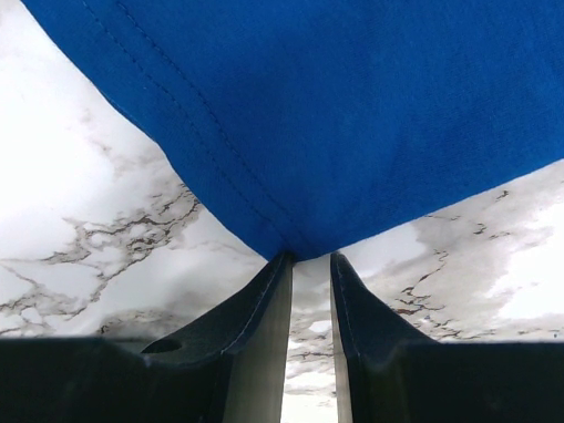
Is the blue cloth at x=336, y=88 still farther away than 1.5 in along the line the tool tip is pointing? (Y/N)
N
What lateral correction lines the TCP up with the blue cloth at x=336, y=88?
Something like 0.4 in right.
